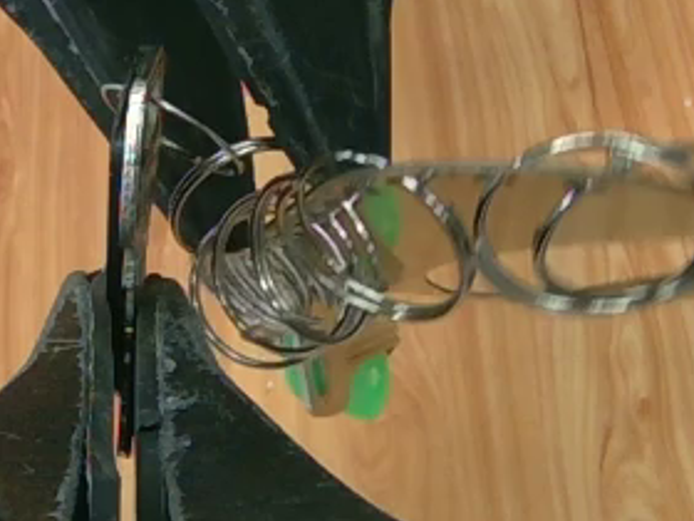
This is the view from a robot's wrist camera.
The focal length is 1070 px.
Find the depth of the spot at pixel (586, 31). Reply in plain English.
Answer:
The estimated depth of the spot at pixel (586, 31) from the camera is 41.0 cm.
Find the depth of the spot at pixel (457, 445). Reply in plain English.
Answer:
The estimated depth of the spot at pixel (457, 445) from the camera is 39.3 cm.
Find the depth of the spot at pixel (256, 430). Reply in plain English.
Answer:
The estimated depth of the spot at pixel (256, 430) from the camera is 9.6 cm.
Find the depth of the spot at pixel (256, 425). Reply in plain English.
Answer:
The estimated depth of the spot at pixel (256, 425) from the camera is 9.7 cm.
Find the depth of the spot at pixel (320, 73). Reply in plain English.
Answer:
The estimated depth of the spot at pixel (320, 73) from the camera is 13.7 cm.
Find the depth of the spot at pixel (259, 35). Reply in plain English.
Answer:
The estimated depth of the spot at pixel (259, 35) from the camera is 13.3 cm.
